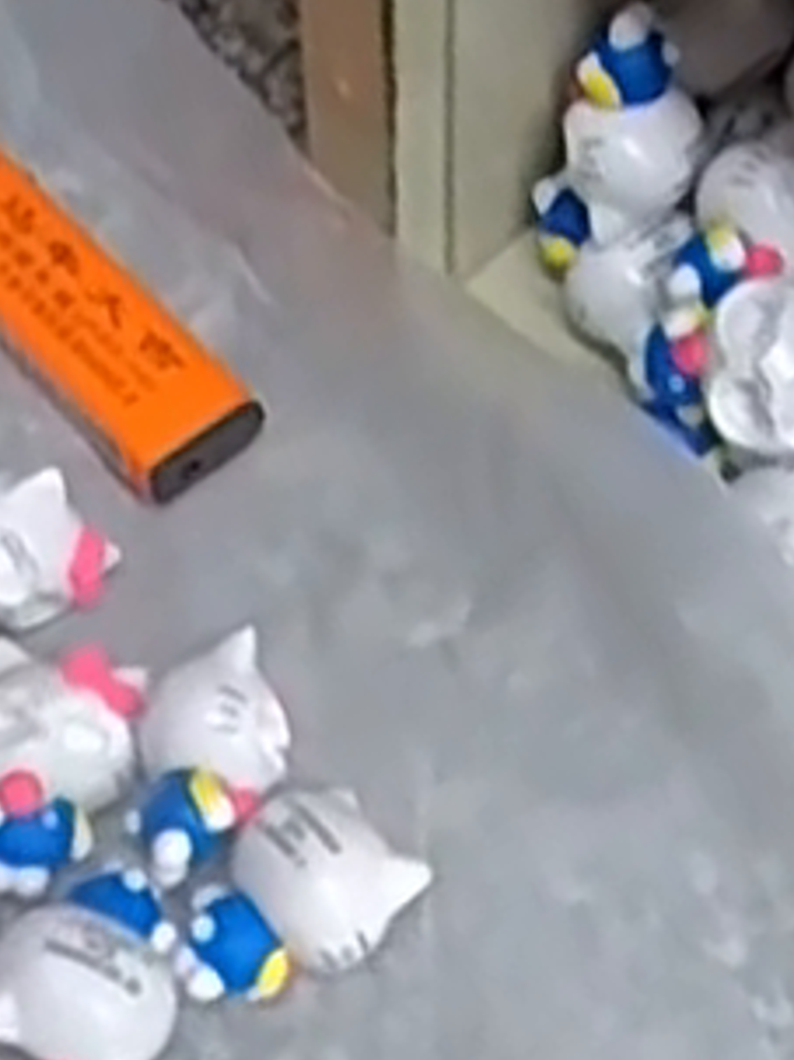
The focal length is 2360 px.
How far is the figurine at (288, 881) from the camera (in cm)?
33.0
